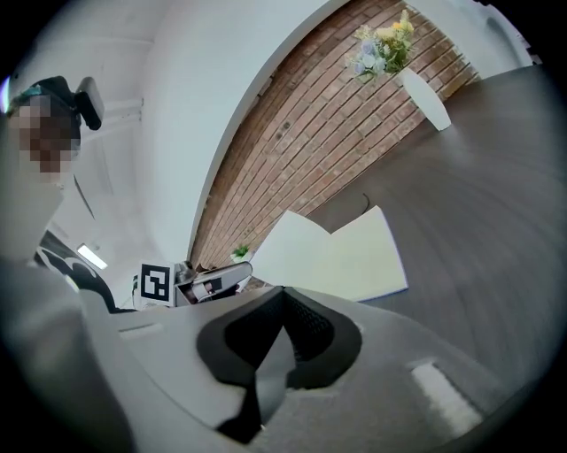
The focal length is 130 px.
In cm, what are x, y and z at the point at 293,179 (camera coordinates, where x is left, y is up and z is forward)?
(-5.9, 24.8, 72.6)

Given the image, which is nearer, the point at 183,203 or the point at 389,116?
the point at 389,116

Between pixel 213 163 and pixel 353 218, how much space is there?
0.841 meters

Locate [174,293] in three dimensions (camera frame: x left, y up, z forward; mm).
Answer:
(157, -101, 148)

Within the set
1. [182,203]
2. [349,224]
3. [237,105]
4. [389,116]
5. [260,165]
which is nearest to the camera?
[349,224]

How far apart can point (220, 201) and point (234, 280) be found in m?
1.002

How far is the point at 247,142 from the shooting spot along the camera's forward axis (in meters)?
0.716

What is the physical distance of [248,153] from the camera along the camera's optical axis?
75.1 centimetres

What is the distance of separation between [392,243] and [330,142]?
571mm

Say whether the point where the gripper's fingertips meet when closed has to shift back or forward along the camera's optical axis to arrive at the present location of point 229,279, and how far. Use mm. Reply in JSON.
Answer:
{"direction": "forward", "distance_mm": 97}

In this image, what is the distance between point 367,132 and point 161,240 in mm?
3459

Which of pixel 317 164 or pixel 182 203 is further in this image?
pixel 182 203

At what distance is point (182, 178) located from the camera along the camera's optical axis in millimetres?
925

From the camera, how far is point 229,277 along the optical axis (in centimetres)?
20.4

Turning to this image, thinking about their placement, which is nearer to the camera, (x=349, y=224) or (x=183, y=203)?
(x=349, y=224)

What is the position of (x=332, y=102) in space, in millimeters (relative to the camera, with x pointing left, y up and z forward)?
(-223, 546, 459)

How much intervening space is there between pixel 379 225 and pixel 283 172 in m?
0.617

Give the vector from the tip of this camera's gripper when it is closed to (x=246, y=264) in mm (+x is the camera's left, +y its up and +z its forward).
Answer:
(58, -22, 123)

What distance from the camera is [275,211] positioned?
89.2 centimetres

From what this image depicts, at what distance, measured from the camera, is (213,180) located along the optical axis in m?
0.901

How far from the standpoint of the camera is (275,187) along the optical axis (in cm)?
79.5

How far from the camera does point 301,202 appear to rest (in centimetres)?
78.0

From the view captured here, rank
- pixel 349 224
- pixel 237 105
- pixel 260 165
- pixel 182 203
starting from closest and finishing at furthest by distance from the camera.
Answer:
pixel 349 224, pixel 237 105, pixel 260 165, pixel 182 203

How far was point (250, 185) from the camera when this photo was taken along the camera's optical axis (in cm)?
86.3

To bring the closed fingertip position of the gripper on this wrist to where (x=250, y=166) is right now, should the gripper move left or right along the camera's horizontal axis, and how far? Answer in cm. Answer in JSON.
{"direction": "left", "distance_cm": 20.0}

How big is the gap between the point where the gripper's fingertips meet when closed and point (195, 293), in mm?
156

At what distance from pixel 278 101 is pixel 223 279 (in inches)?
31.01
